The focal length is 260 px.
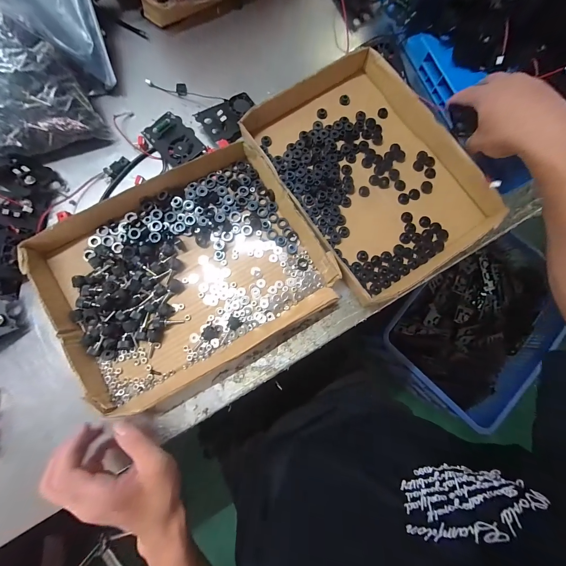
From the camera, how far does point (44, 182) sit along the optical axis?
0.347 meters

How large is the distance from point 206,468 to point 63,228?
791mm

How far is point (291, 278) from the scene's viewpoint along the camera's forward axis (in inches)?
13.59

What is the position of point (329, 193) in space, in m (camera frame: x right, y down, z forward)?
(0.066, -0.126, 0.364)

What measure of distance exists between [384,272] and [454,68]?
328mm

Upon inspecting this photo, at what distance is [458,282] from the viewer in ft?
2.948

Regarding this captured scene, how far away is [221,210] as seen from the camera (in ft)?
1.165

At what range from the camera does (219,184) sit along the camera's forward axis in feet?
1.184

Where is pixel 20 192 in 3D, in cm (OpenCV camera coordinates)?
(-34.1, -11.7, 33.5)

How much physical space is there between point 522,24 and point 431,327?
74.4cm

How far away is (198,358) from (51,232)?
0.752 ft

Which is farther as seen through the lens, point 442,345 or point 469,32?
point 442,345

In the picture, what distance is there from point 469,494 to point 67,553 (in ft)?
3.477

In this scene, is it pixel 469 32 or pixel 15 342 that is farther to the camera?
pixel 469 32

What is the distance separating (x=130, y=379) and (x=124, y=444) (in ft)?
0.238

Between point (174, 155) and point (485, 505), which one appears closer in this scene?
point (485, 505)

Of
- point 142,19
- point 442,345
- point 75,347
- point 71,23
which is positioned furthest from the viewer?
point 442,345

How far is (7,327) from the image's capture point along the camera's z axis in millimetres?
313

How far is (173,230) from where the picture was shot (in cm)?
34.8

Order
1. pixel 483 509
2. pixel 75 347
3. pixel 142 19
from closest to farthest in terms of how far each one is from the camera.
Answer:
pixel 483 509, pixel 75 347, pixel 142 19

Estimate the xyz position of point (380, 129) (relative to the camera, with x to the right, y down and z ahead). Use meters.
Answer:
(0.144, -0.229, 0.383)

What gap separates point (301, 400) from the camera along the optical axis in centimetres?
46.3

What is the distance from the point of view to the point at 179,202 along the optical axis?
13.76 inches
